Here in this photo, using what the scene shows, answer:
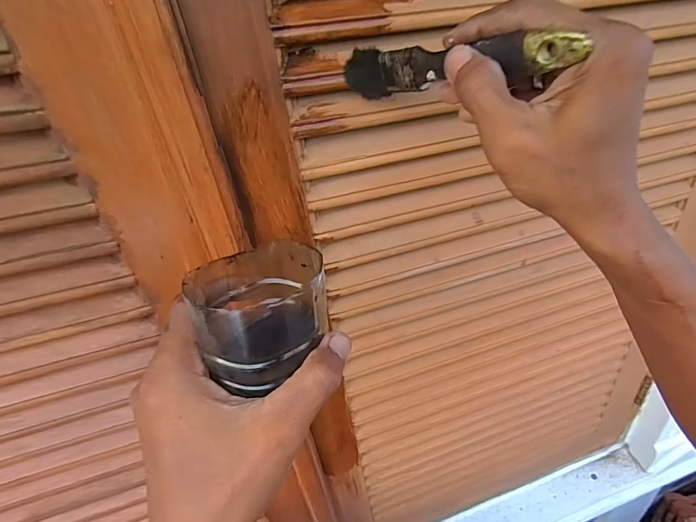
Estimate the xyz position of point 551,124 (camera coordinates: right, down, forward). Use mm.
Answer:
(91, -61, 167)

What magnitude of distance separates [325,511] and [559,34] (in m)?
0.64

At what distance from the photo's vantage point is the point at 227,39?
0.26 meters

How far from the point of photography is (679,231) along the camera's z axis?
475 millimetres

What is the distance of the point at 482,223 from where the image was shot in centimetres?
38.8

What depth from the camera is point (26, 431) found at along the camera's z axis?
0.39m

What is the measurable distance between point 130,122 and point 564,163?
26.5 cm

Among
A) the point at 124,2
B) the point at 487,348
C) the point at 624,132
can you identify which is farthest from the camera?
the point at 487,348

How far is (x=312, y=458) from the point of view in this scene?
501 millimetres

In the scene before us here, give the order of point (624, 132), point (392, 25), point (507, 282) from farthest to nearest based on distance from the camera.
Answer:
1. point (507, 282)
2. point (392, 25)
3. point (624, 132)

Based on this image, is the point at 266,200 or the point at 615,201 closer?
the point at 615,201

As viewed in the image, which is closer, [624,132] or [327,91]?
[624,132]

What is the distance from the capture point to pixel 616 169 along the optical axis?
0.17 m

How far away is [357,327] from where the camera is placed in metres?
0.42

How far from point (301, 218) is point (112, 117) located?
14.2 centimetres

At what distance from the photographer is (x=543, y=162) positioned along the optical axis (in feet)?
0.56

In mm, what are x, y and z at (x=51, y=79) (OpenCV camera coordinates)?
(-173, -107, 253)

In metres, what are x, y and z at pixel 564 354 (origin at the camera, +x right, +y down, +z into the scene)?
(0.325, 0.141, 0.558)

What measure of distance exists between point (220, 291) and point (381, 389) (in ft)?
1.05

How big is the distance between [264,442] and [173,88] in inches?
8.29

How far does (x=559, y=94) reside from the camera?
0.552ft

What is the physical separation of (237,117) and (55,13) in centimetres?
10.4

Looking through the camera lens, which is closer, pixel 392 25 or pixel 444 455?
pixel 392 25
